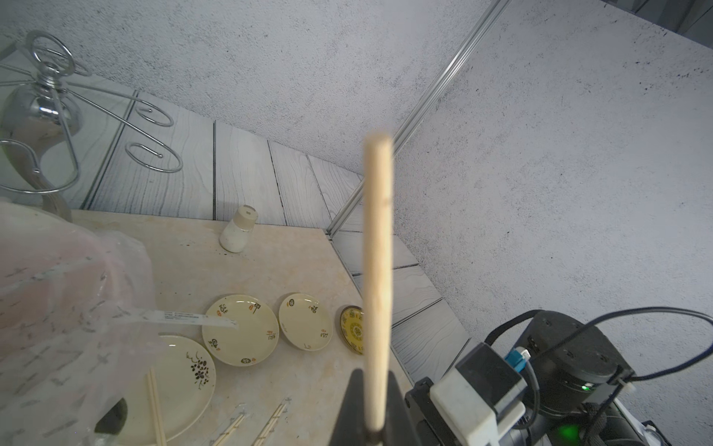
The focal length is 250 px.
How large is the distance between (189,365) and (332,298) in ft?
1.301

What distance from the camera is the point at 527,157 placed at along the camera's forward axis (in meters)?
0.642

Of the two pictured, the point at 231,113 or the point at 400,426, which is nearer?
the point at 400,426

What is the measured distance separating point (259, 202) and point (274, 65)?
348 mm

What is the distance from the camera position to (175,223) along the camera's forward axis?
23.12 inches

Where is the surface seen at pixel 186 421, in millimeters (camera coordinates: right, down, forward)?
(-271, 261, 375)

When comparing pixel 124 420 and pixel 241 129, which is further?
pixel 241 129

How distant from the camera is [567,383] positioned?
0.579ft

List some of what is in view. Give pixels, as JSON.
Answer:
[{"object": "empty sleeve", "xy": [194, 316]}]

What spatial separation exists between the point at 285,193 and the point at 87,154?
16.03 inches

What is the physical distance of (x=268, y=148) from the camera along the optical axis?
2.074 ft

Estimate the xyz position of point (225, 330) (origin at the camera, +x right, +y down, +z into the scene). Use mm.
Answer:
(-281, 177, 501)

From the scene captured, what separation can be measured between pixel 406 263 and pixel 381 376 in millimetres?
791

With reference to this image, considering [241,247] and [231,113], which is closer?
[231,113]

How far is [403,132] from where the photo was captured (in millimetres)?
829

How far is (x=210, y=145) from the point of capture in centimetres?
55.0

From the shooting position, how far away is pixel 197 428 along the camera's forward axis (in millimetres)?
383

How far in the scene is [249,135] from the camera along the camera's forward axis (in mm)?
583
